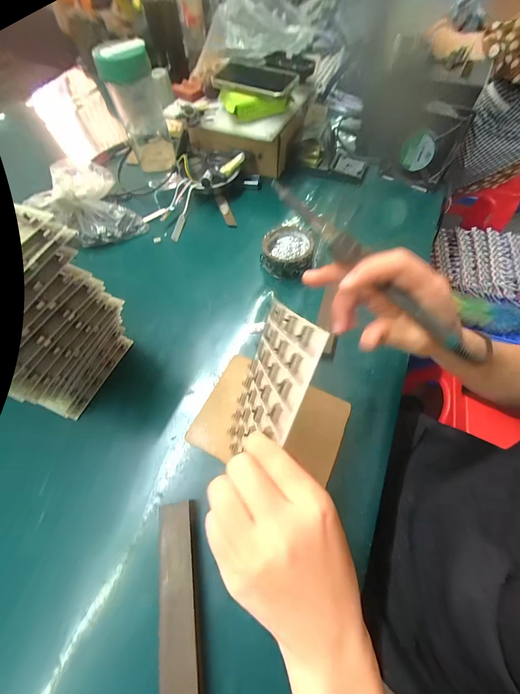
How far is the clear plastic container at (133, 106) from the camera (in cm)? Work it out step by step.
Edges: (116, 41), (153, 173)
Actual span ≈ 25.7 cm
Span in pixels = √((153 − 116)² + (173 − 41)²) = 137 px
Focal length ≈ 260 px
Depth = focal length × actual span / span in pixels = 260 × 25.7 / 137 = 48.8 cm
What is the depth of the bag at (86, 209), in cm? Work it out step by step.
Edges: (52, 164), (144, 233)
Actual span ≈ 21.8 cm
Span in pixels = √((144 − 52)² + (233 − 164)²) = 115 px
Depth = focal length × actual span / span in pixels = 260 × 21.8 / 115 = 49.3 cm
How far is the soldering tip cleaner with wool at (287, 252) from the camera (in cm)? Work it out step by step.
Edges: (289, 225), (289, 279)
Actual span ≈ 9.1 cm
Span in pixels = 279 − 225 = 54 px
Depth = focal length × actual span / span in pixels = 260 × 9.1 / 54 = 43.8 cm
